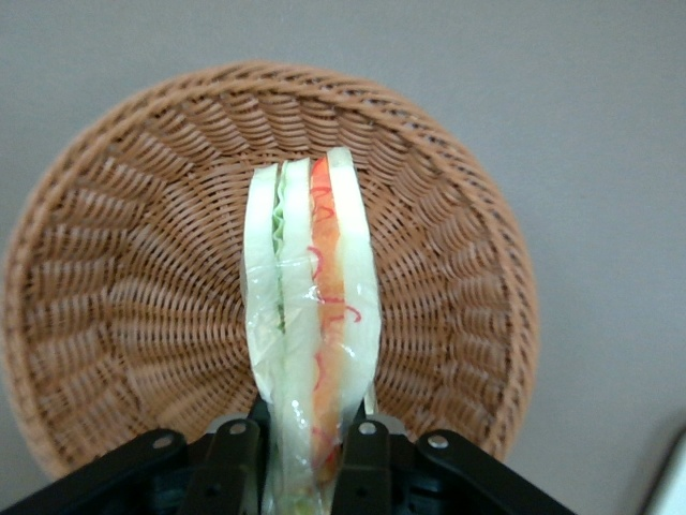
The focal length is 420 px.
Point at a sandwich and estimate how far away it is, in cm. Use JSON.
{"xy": [311, 311], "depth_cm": 14.0}
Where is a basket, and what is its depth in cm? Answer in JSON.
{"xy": [119, 290], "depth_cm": 26.4}
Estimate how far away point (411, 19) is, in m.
0.26
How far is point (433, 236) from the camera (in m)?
0.26
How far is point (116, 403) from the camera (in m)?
0.27
